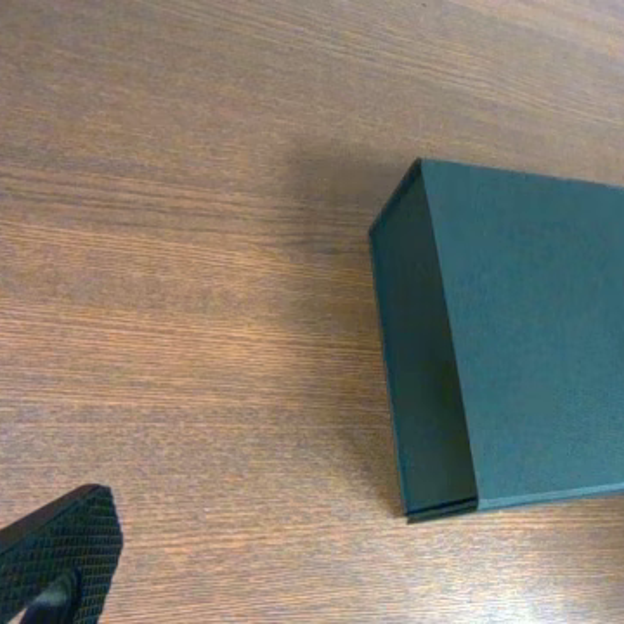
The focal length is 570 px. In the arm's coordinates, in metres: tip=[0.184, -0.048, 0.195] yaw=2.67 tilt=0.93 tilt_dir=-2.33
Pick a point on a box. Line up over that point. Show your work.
Box: at (572, 392)
Spot straight below the gripper: (229, 545)
Offset right in the picture ≈ 0.148 m
Offset up in the picture ≈ 0.072 m
Picture right, in the arm's axes = (cos(yaw), sin(yaw)) = (cos(2.67), sin(2.67)) = (-0.891, 0.454)
Picture up, in the arm's axes = (-sin(yaw), cos(yaw)) = (-0.454, -0.891)
Move = offset right * picture right + offset up * picture up = 0.148 * (-0.891, 0.454) + 0.072 * (-0.454, -0.891) = (-0.165, 0.003) m
Goal = tip + move = (0.184, -0.048) + (-0.165, 0.003) = (0.019, -0.045) m
Length of the move = sqrt((-0.165)^2 + 0.003^2) = 0.165 m
Lined up to begin with (within 0.02 m)? 0.165 >= 0.02, so no
